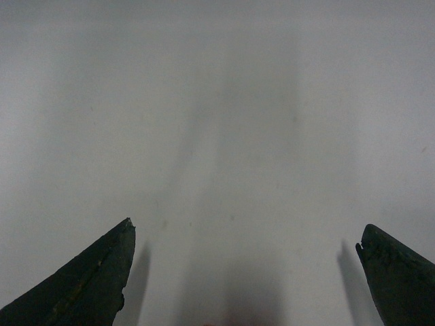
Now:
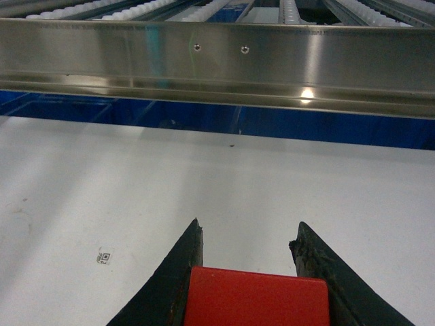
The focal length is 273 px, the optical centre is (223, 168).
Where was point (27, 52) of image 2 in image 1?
out of view
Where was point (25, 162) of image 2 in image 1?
out of view
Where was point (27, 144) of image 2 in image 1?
out of view
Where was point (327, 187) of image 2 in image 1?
[331, 38]
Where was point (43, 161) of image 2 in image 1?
out of view
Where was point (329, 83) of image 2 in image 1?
out of view
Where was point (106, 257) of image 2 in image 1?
out of view
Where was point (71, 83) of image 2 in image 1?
out of view
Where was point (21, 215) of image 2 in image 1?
out of view
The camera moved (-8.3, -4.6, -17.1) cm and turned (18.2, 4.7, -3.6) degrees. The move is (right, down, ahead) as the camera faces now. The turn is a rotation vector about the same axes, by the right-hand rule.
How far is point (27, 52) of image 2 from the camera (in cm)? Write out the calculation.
In image 1: out of view, so can't triangulate
Depth by eye ~ 36.5 cm
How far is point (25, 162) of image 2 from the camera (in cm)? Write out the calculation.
In image 1: out of view, so can't triangulate
Depth by eye ~ 42.4 cm
